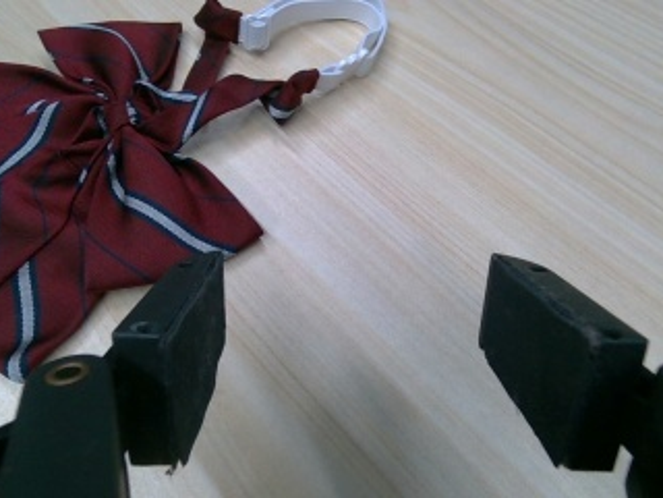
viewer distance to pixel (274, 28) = 0.198 m.
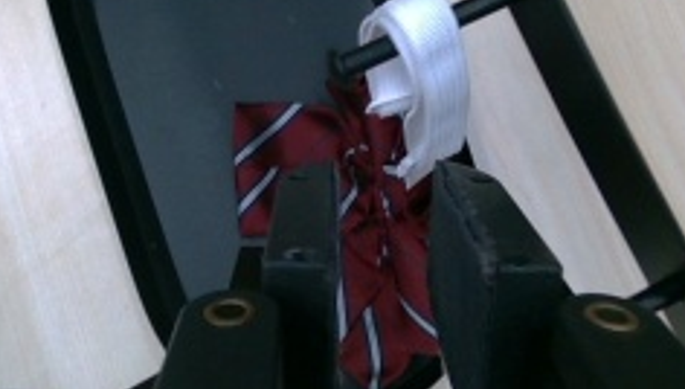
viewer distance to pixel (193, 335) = 0.066 m.
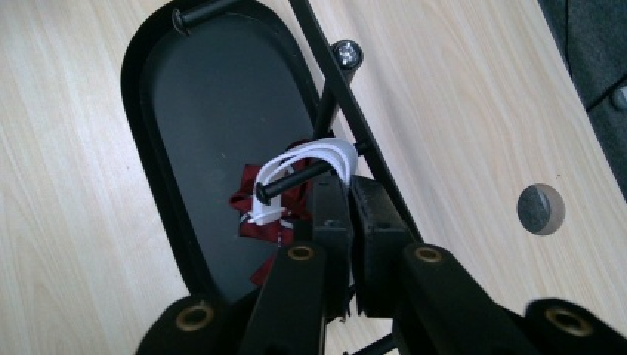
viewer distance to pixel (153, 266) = 0.281 m.
